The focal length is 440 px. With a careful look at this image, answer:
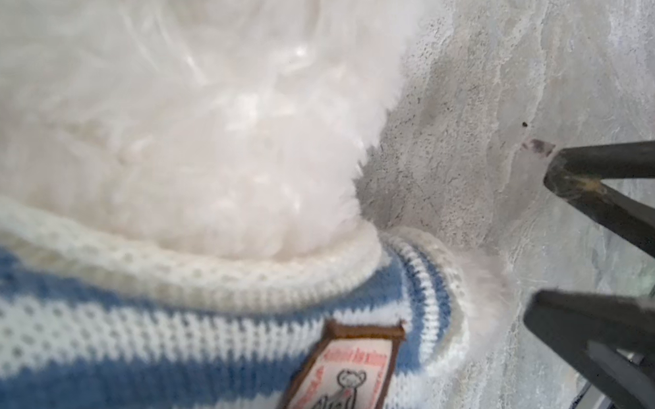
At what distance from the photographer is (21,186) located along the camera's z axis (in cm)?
6.4

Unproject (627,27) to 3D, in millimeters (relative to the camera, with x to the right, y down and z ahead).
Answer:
(200, -110, 286)

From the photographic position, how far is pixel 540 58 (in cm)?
24.1

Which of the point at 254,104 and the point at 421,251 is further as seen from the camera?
the point at 421,251

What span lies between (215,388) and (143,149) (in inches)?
1.50

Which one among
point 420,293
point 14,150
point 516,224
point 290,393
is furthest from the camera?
point 516,224

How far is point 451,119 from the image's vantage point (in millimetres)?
208

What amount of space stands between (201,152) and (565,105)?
0.801 ft

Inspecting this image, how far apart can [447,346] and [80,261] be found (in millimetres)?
93

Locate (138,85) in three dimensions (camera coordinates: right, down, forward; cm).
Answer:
(-2.7, -1.6, 6.3)

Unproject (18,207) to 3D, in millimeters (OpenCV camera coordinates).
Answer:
(-43, 0, 63)

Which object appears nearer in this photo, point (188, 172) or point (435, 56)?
point (188, 172)

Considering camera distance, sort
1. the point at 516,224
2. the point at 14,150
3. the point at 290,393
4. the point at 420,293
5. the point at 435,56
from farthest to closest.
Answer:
the point at 516,224, the point at 435,56, the point at 420,293, the point at 290,393, the point at 14,150

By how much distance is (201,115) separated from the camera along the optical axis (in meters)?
0.07

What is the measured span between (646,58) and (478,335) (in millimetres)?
275

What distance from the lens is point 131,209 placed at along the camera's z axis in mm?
67

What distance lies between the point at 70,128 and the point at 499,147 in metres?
0.20

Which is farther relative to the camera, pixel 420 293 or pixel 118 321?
pixel 420 293

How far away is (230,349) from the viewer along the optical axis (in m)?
0.07

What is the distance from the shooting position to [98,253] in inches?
2.52

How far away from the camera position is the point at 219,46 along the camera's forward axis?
0.206 ft

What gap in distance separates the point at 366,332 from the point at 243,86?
0.184 feet

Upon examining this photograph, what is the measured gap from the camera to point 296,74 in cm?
7.0
